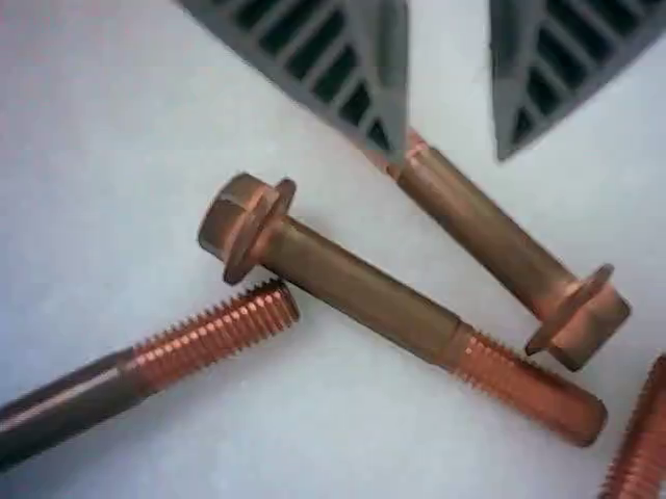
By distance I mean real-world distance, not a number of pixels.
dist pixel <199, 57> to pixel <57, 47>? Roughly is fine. 5 centimeters
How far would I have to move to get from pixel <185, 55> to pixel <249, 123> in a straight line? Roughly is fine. 3 centimeters
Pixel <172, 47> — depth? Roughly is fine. 17 centimeters
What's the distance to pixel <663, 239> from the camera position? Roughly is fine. 18 centimeters
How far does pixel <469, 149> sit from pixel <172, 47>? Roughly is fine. 11 centimeters
